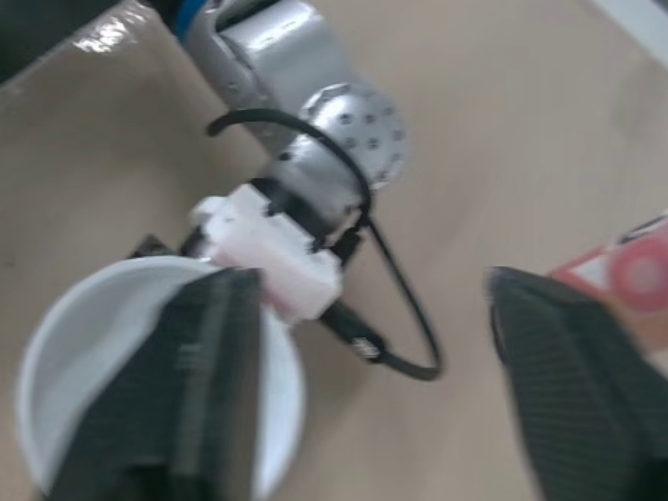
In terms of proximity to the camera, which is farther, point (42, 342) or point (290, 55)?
point (290, 55)

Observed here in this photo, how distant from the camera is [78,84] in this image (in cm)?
30.2

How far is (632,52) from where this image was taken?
0.575 meters

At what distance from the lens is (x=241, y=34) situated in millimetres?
260

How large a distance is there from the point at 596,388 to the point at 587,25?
23.16 inches

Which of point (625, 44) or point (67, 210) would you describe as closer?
point (67, 210)

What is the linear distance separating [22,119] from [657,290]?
12.85 inches

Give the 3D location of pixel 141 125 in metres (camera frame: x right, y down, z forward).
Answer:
(-0.107, -0.069, 0.310)

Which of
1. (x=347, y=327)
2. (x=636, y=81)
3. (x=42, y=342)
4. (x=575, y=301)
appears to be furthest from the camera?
(x=636, y=81)

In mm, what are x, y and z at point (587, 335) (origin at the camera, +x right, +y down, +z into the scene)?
(32, 11, 73)

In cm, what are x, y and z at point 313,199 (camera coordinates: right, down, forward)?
(-0.9, -2.2, 24.3)

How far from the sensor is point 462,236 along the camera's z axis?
0.374 m

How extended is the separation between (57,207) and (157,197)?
0.049 m

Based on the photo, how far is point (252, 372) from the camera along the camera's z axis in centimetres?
8.0

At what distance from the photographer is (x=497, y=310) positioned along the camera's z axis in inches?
3.95

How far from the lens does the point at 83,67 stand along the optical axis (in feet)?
1.008

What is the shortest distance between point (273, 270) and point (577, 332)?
131 mm

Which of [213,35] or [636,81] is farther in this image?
[636,81]

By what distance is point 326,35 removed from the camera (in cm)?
27.1

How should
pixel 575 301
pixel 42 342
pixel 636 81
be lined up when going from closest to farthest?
pixel 575 301, pixel 42 342, pixel 636 81

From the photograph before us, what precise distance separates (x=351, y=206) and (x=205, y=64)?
0.334 ft

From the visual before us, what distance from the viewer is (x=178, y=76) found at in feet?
1.088

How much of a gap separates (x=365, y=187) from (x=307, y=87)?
2.32 inches
